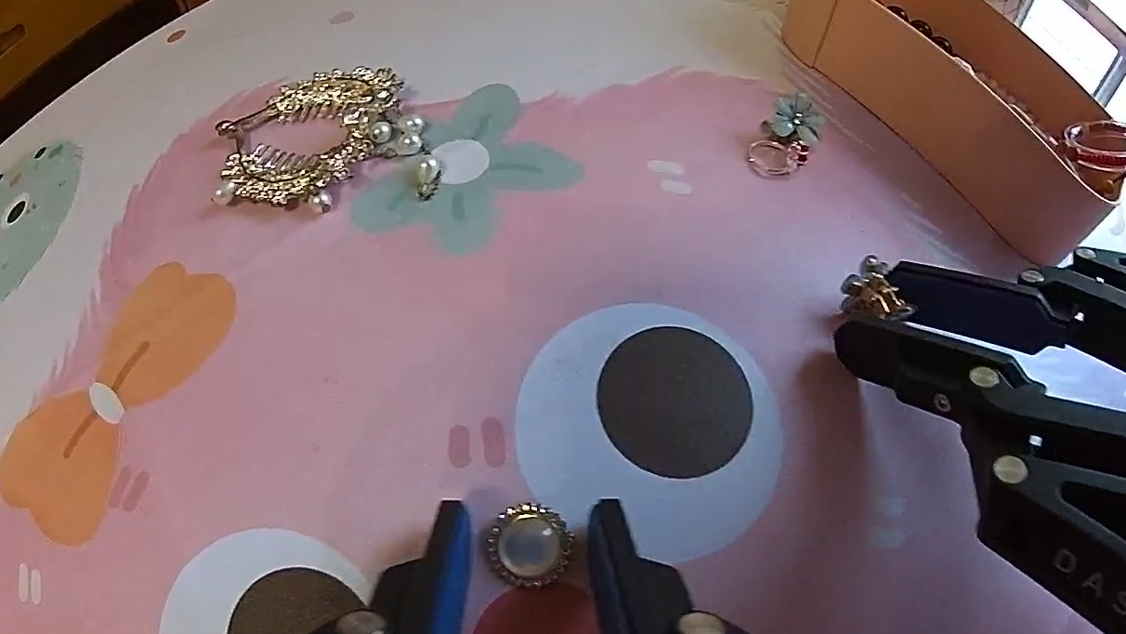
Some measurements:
What's the round pearl brooch's width? Round it.
Answer:
Roughly 2 cm.
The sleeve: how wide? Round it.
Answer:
There isn't a sleeve in this view.
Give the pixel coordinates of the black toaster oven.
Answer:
This image doesn't seem to have a black toaster oven in it.
